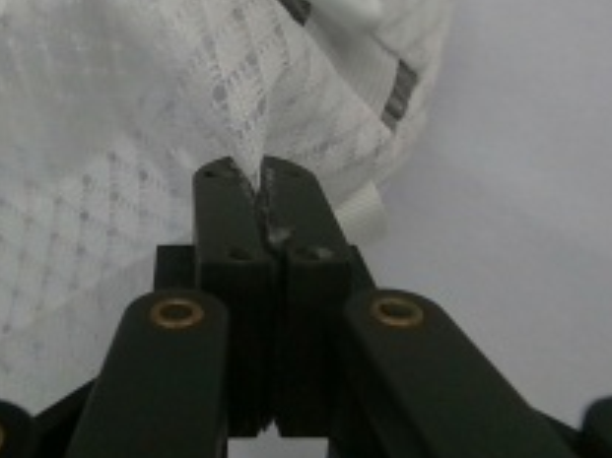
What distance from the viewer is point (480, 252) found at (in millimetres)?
147

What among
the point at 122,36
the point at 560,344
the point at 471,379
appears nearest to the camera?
the point at 471,379

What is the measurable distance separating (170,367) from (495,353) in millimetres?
93

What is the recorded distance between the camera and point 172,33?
0.113 m

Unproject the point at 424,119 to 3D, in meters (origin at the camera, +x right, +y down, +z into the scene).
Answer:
(0.027, -0.026, 0.154)

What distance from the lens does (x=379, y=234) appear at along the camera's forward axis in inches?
5.71

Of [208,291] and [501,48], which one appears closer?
[208,291]

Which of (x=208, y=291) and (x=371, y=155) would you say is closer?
(x=208, y=291)

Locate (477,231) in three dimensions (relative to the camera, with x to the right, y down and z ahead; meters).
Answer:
(0.037, 0.000, 0.148)

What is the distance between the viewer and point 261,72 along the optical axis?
118 mm

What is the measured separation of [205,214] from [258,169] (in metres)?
0.023

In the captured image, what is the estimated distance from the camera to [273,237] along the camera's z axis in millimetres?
86

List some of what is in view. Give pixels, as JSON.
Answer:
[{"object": "mesh", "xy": [31, 178]}]

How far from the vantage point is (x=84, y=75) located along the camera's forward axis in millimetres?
127

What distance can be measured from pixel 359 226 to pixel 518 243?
35 millimetres

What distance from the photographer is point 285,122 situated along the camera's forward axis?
0.407 ft

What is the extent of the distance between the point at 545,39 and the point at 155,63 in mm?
97

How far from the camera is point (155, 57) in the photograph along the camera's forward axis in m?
0.117
